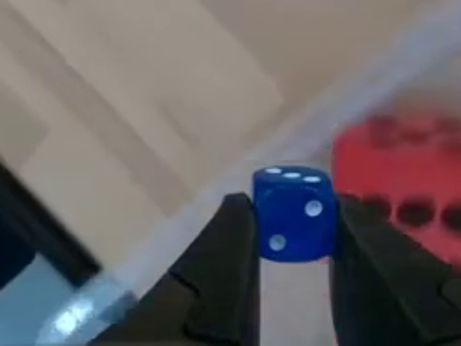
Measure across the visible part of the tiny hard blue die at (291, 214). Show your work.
Actual span ≈ 1.3 cm
Opposite edges: (257, 214), (337, 214)
Apparent span = 337 - 257 = 80 px
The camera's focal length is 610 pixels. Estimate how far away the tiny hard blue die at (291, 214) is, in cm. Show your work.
Depth = focal length · actual span / apparent span = 610 · 1.3 / 80 = 9.9 cm
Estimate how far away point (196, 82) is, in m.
0.370
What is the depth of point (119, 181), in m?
0.403
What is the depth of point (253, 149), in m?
0.373
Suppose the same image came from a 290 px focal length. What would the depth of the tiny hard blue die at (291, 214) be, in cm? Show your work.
Depth = focal length · actual span / apparent span = 290 · 1.3 / 80 = 4.7 cm
